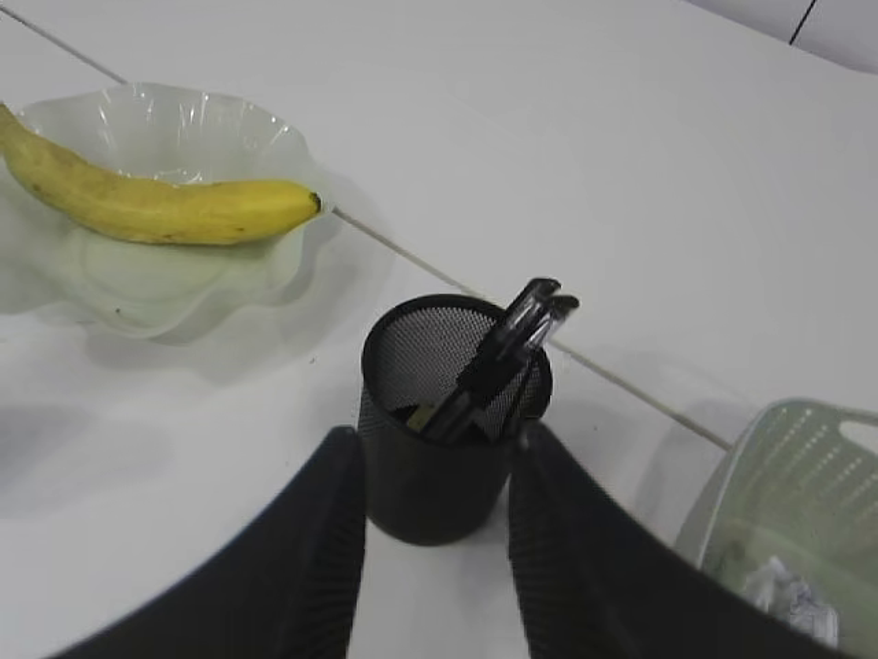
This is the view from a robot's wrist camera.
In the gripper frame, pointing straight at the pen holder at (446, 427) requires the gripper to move down.
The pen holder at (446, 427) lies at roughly 32.2 centimeters from the camera.
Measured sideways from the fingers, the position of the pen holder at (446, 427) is 0.9 centimeters right.
